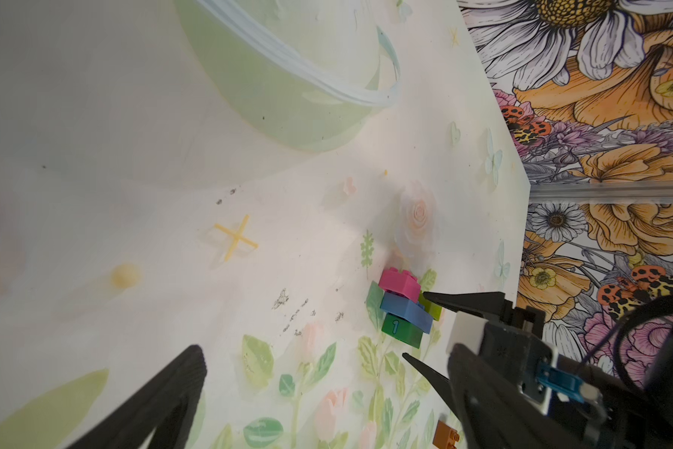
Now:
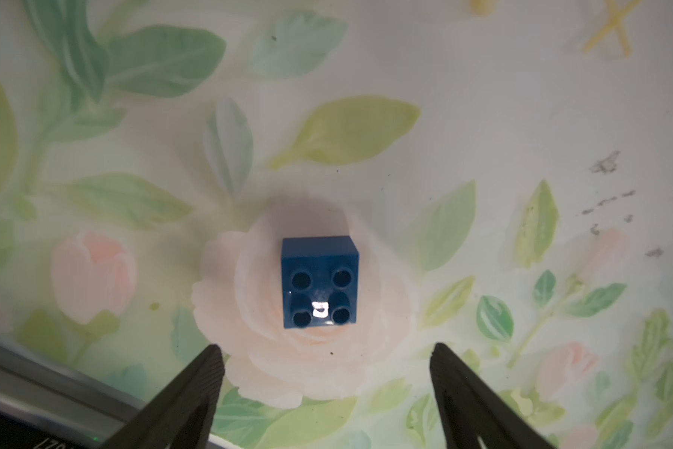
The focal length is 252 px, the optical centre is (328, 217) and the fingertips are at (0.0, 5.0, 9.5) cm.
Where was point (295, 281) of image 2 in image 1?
out of view
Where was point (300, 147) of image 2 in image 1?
out of view
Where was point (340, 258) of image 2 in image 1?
out of view
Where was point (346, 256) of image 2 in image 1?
out of view
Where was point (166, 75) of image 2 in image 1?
out of view
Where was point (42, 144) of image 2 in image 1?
out of view
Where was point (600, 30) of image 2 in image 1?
[231, 244]
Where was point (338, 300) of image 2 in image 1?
out of view
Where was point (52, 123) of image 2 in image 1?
out of view
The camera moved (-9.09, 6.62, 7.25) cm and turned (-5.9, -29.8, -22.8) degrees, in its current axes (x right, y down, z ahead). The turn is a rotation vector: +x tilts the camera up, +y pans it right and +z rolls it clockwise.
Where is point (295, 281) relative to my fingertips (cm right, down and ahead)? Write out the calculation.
Match in image 1: out of view, so can't triangulate
Estimated depth ≈ 10.4 cm
Right of the camera = (x - centre x) × depth / focal length = (295 - 328) × 10.4 / 252 = -1.4 cm
Down from the camera = (y - centre y) × depth / focal length = (281 - 217) × 10.4 / 252 = 2.6 cm
From the fingertips = (right, down, depth) - fingertips = (-1.4, 2.6, 10.4) - (0.0, 5.0, 9.5) = (-1.4, -2.4, 0.9) cm
Would closing now pinch that exact spot? no
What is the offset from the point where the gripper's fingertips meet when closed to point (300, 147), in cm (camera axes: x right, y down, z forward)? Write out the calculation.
Match in image 1: out of view, so can't triangulate
Estimated depth ≈ 10.8 cm
Right of the camera ≈ -1.2 cm
Down from the camera ≈ -2.8 cm
From the fingertips = (right, down, depth) - fingertips = (-1.2, -2.8, 10.8) - (0.0, 5.0, 9.5) = (-1.2, -7.8, 1.3) cm
Would closing now pinch that exact spot? no
